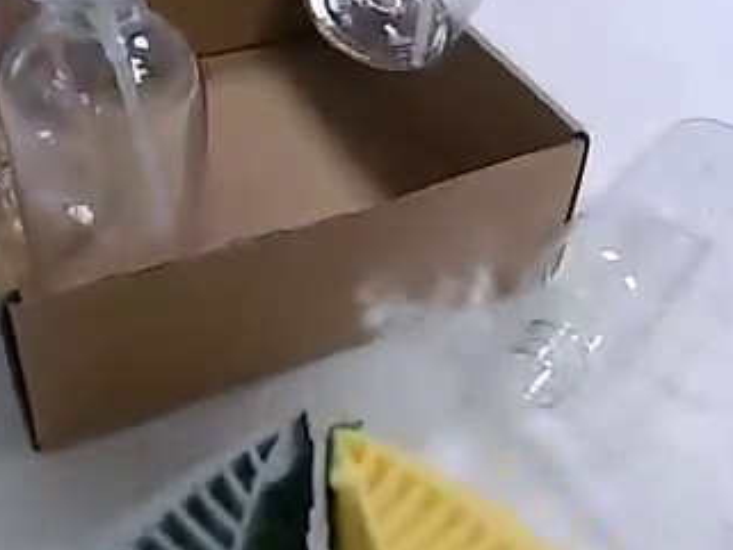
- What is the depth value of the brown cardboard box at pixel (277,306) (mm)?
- About 259 mm.
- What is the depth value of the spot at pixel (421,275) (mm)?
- About 284 mm.
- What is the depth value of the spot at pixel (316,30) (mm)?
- About 396 mm.
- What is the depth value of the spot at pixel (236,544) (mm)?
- About 105 mm.
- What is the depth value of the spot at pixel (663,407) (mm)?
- About 275 mm.
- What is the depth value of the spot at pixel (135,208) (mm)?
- About 225 mm.
